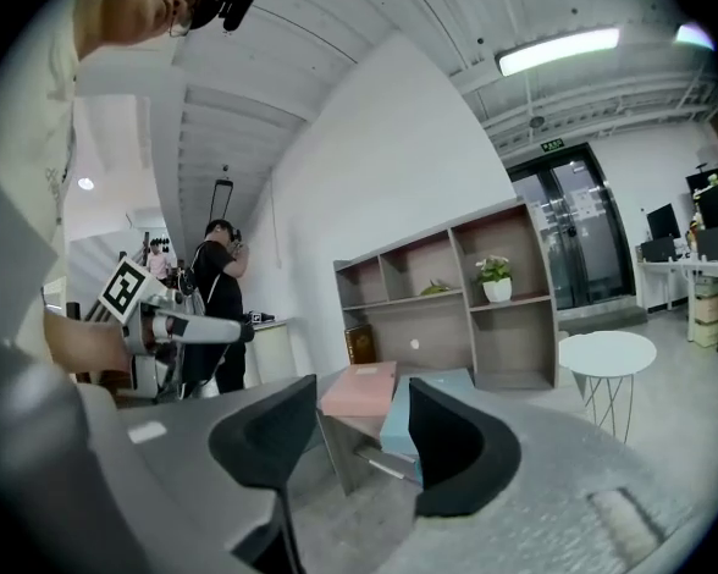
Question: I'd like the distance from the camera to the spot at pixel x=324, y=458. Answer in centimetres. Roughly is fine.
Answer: Maybe 82 centimetres.

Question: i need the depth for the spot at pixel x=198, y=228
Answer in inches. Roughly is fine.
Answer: Estimated at 103 inches.

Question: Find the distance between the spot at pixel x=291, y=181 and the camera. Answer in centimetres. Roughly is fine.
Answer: I'd estimate 159 centimetres.

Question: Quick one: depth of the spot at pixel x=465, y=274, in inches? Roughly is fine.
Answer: It's 23 inches away.

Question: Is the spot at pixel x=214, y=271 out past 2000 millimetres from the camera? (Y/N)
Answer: N

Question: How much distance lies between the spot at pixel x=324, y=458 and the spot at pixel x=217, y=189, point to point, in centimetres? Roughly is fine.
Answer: Straight line: 256 centimetres.

